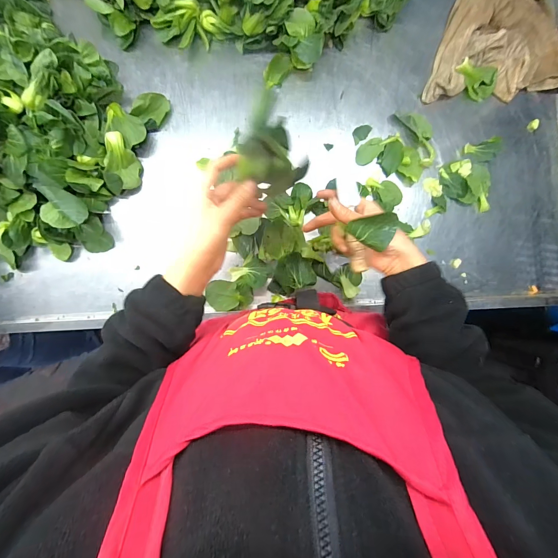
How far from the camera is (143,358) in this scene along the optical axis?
33.4 cm

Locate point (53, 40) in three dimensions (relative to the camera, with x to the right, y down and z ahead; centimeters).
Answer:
(-39.4, -41.7, 51.7)

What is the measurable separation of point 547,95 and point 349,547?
32.81 inches

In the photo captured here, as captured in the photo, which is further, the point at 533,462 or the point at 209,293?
the point at 209,293

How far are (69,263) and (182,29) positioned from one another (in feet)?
1.612

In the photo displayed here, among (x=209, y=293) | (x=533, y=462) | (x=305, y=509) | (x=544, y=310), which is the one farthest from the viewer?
(x=544, y=310)

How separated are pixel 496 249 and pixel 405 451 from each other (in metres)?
0.556

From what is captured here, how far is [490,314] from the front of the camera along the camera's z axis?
32.53 inches

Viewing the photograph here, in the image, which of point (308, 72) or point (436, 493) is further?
point (308, 72)

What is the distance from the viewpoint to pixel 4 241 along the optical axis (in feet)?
1.746

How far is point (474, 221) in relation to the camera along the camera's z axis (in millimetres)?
595

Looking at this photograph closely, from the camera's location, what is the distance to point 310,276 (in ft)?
1.794

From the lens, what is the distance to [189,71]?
1.932 ft

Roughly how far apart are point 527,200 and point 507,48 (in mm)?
288

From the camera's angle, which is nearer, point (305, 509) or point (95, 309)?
point (305, 509)

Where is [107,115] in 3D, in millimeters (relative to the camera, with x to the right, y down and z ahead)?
(-314, -300, 549)

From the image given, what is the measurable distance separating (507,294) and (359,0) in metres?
0.596

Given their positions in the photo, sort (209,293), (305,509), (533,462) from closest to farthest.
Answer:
(305,509) → (533,462) → (209,293)

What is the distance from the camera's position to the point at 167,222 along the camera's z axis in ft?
1.963

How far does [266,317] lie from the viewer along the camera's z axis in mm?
344

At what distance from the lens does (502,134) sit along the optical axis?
0.586m

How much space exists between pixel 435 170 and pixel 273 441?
1.943 ft

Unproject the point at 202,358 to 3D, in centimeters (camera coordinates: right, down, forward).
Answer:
(-7.5, 7.6, 30.3)
